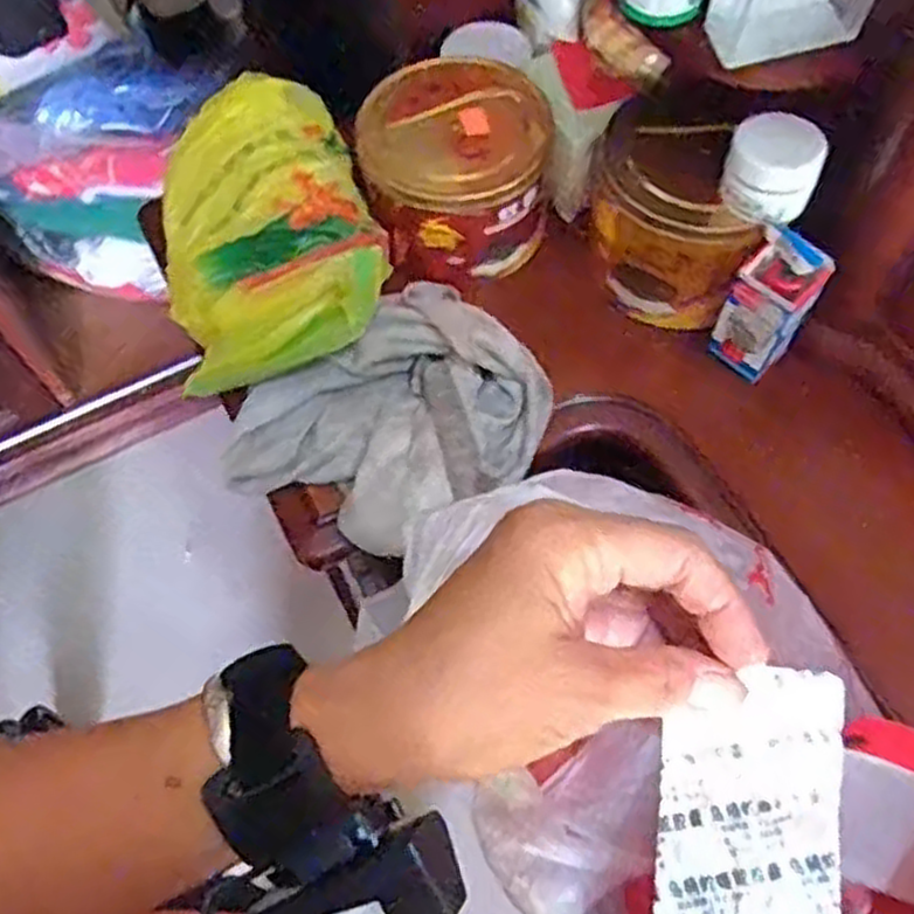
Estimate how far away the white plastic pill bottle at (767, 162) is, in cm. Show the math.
Edge pixels: (775, 111), (775, 225)
True span ~ 6.9 cm
Span in pixels = 225 - 111 = 114 px
Focal length ~ 880 px
Depth = focal length * true span / span in pixels = 880 * 6.9 / 114 = 53.3 cm
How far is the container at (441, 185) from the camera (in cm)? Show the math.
Edge pixels: (455, 58), (455, 286)
True span ~ 17.0 cm
Span in pixels = 286 - 58 = 228 px
Depth = focal length * true span / span in pixels = 880 * 17.0 / 228 = 65.6 cm
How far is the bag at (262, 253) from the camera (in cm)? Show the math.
Edge pixels: (255, 72), (255, 384)
True span ~ 22.3 cm
Span in pixels = 384 - 72 = 312 px
Depth = focal length * true span / span in pixels = 880 * 22.3 / 312 = 62.9 cm
